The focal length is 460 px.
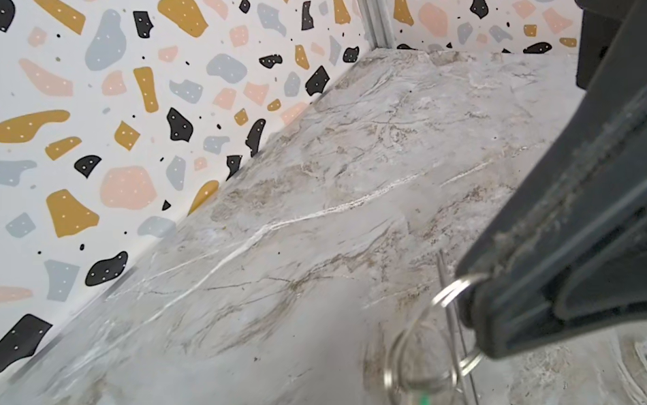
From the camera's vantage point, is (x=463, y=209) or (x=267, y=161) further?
(x=267, y=161)

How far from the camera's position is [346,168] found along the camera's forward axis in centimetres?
57.2

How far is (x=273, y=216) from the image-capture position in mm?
547

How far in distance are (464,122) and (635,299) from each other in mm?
507

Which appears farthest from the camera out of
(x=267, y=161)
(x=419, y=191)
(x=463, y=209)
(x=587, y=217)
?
(x=267, y=161)

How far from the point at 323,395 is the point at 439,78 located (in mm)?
467

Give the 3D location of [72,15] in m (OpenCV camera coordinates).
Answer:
(-0.248, -0.180, 0.514)

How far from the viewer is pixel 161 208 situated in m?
0.619

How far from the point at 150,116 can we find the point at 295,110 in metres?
0.232

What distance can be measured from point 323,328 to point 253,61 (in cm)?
41.2

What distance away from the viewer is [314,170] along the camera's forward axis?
23.17 inches

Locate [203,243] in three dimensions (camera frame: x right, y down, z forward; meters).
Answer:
(-0.129, 0.042, 0.556)

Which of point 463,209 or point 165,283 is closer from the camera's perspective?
point 463,209

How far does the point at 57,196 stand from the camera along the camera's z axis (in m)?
0.535

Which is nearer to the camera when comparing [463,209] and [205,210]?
[463,209]

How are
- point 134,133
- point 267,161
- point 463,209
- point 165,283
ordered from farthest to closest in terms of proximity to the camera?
point 267,161, point 134,133, point 165,283, point 463,209

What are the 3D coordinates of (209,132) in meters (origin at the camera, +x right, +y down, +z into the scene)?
(-0.146, -0.088, 0.649)

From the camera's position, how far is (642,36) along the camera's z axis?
0.244 feet

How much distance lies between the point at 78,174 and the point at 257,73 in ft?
0.862

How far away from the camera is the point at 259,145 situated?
2.344 ft

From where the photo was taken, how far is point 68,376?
0.475 meters

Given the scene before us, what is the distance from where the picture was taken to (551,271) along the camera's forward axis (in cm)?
6.6

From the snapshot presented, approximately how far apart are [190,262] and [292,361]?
0.632 ft
